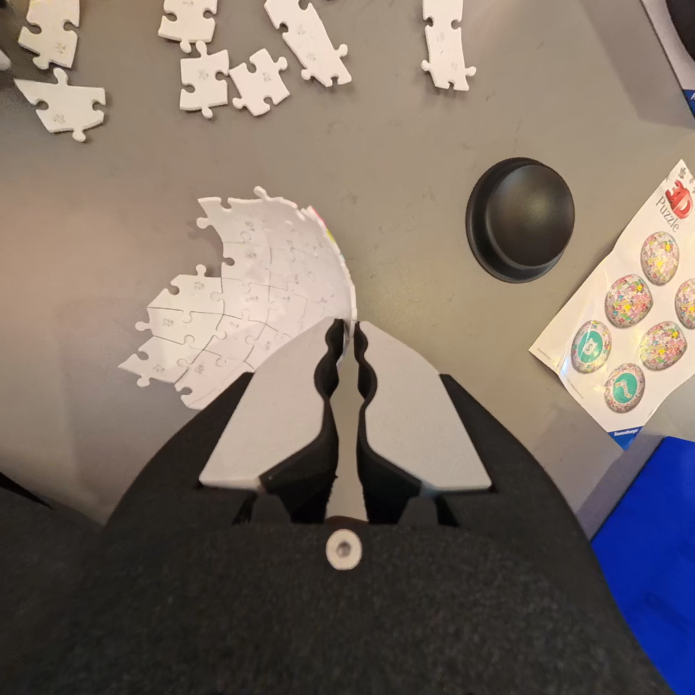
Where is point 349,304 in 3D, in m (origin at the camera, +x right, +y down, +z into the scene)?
(0.001, -0.020, 0.137)

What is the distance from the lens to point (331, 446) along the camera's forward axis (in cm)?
8.1

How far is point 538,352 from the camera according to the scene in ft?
0.786

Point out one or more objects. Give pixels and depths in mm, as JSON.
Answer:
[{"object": "desk", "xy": [394, 158], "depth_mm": 201}, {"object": "half-built puzzle ball", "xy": [259, 297], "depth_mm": 184}]

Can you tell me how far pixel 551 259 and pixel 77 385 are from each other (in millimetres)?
333

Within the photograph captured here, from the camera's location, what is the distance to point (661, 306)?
258 mm

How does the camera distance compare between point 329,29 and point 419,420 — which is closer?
point 419,420

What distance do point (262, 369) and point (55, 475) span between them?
0.190m

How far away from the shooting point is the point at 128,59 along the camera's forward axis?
165 millimetres

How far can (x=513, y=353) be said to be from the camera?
23.7 centimetres

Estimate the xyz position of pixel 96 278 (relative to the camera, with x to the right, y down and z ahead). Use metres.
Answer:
(-0.150, -0.041, 0.174)

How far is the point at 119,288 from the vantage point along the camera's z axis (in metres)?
0.177

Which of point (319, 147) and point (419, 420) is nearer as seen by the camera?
point (419, 420)

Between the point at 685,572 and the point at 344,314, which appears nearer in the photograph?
the point at 344,314

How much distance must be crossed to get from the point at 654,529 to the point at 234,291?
1.250 ft

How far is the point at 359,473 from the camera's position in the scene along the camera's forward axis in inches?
3.04

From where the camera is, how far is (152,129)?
171mm

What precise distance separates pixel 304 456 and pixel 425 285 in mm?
177
